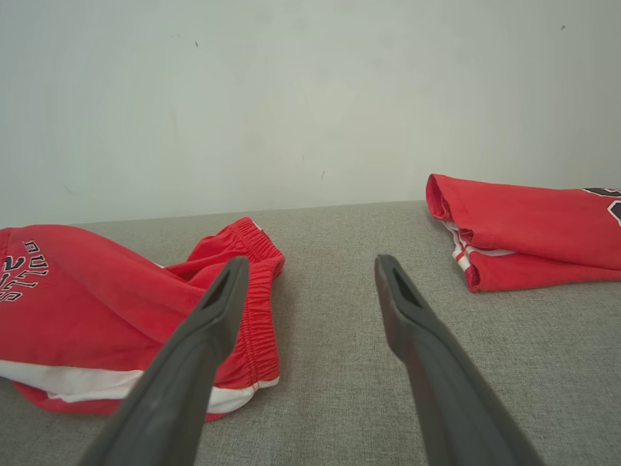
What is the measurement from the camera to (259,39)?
1.600 feet

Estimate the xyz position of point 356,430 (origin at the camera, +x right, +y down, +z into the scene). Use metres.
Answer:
(0.025, 0.108, 0.172)

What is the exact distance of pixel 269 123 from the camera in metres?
0.547

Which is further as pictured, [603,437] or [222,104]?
[222,104]

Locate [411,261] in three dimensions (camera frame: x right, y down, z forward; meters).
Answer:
(0.091, 0.026, 0.286)

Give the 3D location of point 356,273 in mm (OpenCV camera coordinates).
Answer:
(40, 36, 281)

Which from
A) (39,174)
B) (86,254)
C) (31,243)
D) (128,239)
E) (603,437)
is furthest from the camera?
(39,174)

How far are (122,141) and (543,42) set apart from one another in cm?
71.5

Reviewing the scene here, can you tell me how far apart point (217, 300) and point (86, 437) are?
0.185 meters

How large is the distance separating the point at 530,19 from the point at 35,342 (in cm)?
64.4

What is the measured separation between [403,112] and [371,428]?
18.20 inches

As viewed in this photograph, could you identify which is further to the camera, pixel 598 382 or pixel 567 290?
pixel 567 290

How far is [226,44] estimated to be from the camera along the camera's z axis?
49.8 cm

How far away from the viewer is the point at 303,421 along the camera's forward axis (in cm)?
18.0

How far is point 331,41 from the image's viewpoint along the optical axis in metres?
0.474

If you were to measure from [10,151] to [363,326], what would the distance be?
824 millimetres

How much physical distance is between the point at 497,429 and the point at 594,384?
0.179 meters

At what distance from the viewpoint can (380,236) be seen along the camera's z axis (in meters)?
0.334

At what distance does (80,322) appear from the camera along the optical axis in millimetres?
209

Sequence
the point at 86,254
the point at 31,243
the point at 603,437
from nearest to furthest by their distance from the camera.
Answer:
the point at 603,437 < the point at 86,254 < the point at 31,243

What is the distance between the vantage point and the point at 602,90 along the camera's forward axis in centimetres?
44.2

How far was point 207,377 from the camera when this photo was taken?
0.243 feet

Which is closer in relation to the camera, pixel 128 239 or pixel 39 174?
pixel 128 239
